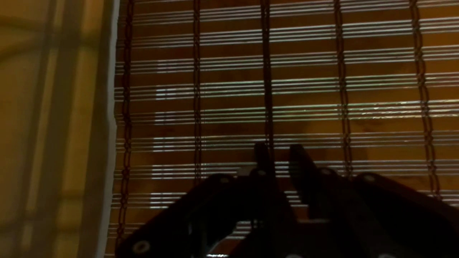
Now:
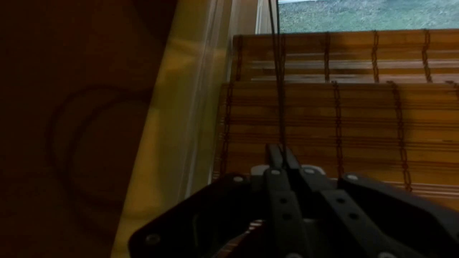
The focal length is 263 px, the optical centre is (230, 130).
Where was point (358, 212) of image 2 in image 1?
on the gripper
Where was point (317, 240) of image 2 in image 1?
on the gripper
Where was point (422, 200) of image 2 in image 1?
on the gripper
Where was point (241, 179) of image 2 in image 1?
on the gripper
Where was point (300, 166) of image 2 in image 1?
on the gripper
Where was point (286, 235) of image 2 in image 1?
on the gripper
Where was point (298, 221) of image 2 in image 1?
on the gripper
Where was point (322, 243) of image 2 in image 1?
on the gripper
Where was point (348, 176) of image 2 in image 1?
on the gripper
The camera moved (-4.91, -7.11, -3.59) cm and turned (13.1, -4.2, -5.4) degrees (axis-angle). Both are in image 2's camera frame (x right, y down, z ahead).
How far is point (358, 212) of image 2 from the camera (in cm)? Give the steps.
Match in image 1: it moves with the camera, so can't triangulate
Depth by eye ≈ 9.1 cm
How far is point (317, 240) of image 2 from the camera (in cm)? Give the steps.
Match in image 1: it moves with the camera, so can't triangulate
Depth by eye ≈ 8.7 cm
